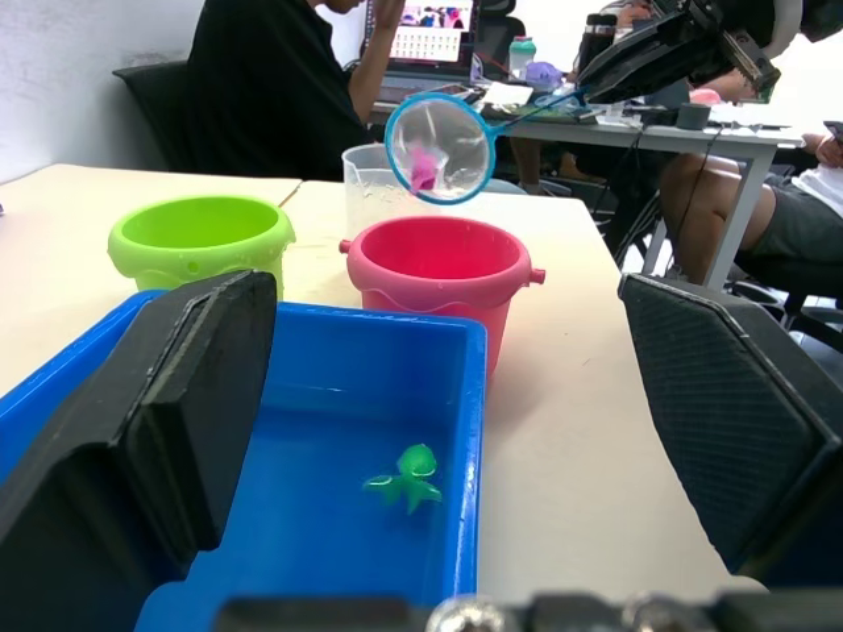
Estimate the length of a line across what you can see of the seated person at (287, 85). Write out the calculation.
Actual size ≈ 36.2 cm
Edge pixels: (183, 79), (378, 91)
Size in the image = √((378 - 183)² + (91 - 79)²) = 195 px
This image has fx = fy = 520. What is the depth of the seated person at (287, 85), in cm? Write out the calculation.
Distance = focal length · actual size / size in the image = 520 · 36.2 / 195 = 96.5 cm
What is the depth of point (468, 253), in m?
0.352
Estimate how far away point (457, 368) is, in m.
0.262
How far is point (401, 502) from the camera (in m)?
0.237
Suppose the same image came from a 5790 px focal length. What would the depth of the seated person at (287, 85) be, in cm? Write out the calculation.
Distance = focal length · actual size / size in the image = 5790 · 36.2 / 195 = 1074.9 cm
